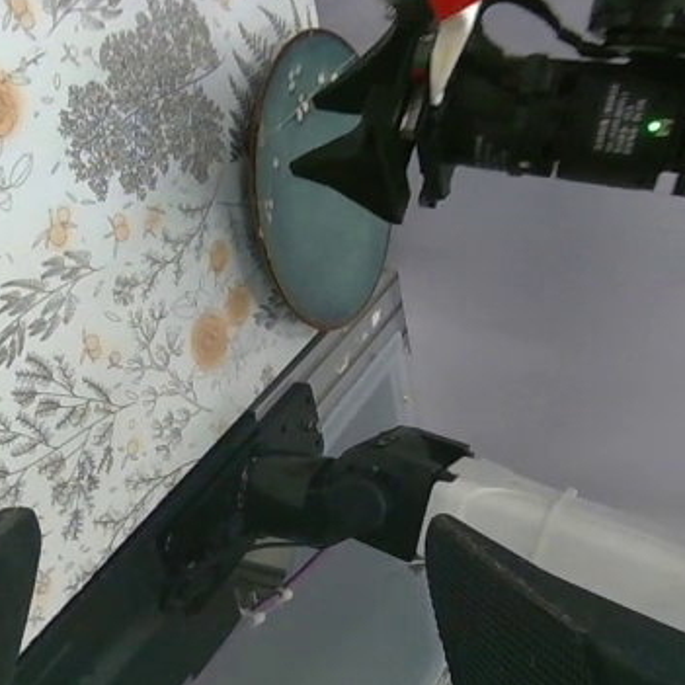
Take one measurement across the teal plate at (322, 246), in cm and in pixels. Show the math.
True size: about 20.9 cm
Opposite edges: (286, 46), (342, 324)
Size in the image = sqrt((342 - 286)^2 + (324 - 46)^2) = 284 px
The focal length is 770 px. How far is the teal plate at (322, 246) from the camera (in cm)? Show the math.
Depth = focal length * true size / size in the image = 770 * 20.9 / 284 = 56.7 cm
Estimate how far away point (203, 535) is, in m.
0.510
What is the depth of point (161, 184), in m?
0.452
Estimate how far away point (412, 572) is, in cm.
85.6
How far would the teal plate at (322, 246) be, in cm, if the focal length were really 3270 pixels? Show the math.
Depth = focal length * true size / size in the image = 3270 * 20.9 / 284 = 240.6 cm
